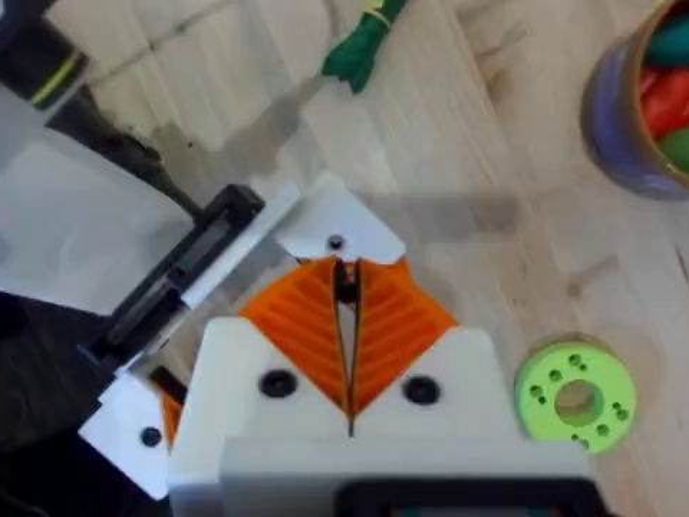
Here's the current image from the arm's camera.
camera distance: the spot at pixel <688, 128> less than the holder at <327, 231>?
No
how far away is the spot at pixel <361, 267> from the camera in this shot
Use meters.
Looks like 0.188 m.
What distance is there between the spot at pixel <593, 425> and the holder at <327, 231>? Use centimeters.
Approximately 29.8 cm.
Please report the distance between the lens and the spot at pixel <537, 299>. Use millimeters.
423 mm or so.
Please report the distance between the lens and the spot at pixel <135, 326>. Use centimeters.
About 23.4 cm.
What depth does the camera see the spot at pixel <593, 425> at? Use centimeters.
Depth: 41.1 cm.
